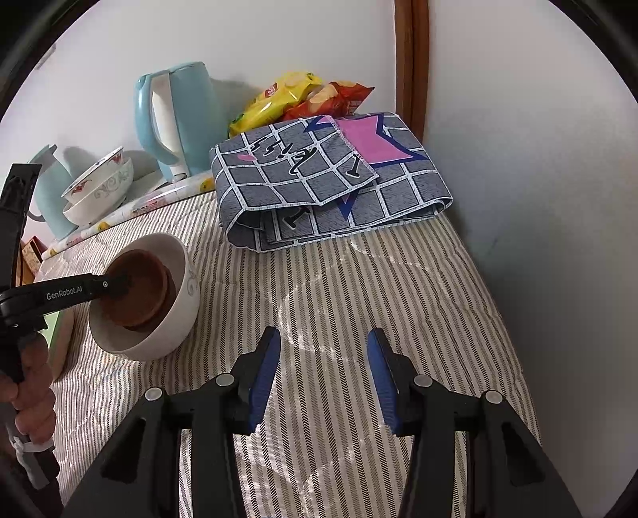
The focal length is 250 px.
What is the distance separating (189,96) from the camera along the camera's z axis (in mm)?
259

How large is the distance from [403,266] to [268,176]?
174mm

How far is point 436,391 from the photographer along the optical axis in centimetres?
7.0

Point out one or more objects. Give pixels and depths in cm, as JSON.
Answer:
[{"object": "brown bowl", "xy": [140, 291], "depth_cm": 17.7}, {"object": "white bowl", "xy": [180, 315], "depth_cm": 15.7}]

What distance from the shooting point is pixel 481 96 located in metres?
0.24

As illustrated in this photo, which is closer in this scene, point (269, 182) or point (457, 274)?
point (457, 274)

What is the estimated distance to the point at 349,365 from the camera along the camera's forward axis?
0.18 metres

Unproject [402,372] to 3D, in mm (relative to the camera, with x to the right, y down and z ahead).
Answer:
(29, 37, 82)

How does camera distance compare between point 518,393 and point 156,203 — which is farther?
point 156,203

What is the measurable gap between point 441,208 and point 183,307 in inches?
10.53

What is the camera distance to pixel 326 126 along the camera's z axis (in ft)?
0.88

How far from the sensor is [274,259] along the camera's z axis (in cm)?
24.3

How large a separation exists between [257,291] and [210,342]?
64 millimetres

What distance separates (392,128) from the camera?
276 mm

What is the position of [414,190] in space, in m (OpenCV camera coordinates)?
(0.097, -0.087, 0.243)

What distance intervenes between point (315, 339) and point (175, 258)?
0.14 metres

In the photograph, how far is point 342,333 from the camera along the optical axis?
7.56 inches

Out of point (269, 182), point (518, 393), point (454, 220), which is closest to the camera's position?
point (518, 393)
